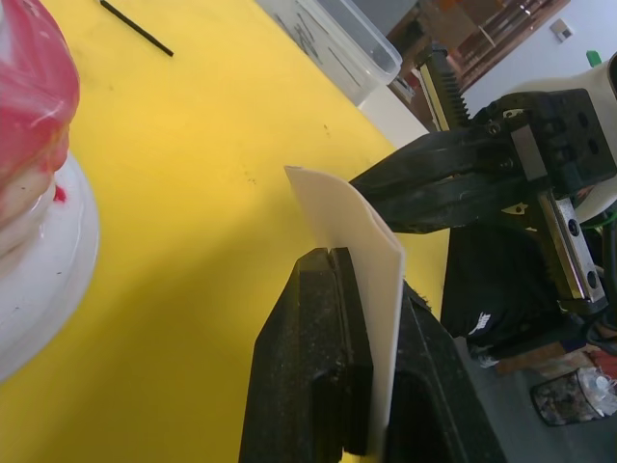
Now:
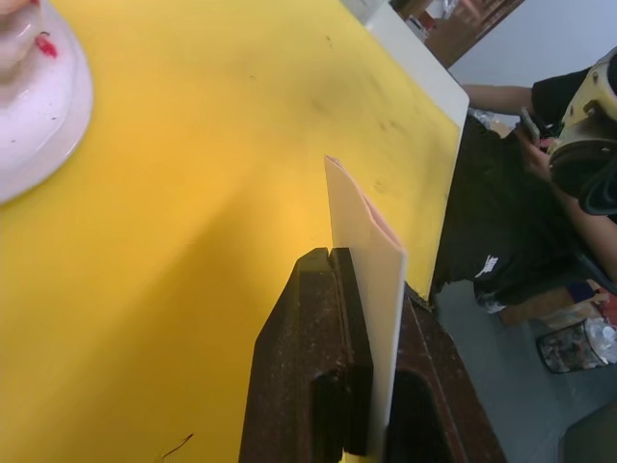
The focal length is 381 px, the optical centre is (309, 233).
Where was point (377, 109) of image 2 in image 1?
hidden
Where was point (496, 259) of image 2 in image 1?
[488, 316]
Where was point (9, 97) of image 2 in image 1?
[15, 261]
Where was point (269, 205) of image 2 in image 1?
hidden
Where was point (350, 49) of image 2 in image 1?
[346, 135]
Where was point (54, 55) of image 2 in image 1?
[63, 200]
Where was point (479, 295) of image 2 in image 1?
[472, 349]
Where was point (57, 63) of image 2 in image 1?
[65, 208]
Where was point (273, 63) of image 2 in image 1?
[274, 163]
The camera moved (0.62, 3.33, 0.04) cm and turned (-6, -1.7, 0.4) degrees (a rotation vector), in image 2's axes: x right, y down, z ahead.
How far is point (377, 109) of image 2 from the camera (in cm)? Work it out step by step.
Match in image 1: hidden, so can't triangulate
Estimated depth ≈ 27.1 cm
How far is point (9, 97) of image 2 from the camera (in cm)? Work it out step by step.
Match in image 1: (15, 261)
Lens distortion: too large to triangulate
Estimated depth ≈ 9.8 cm
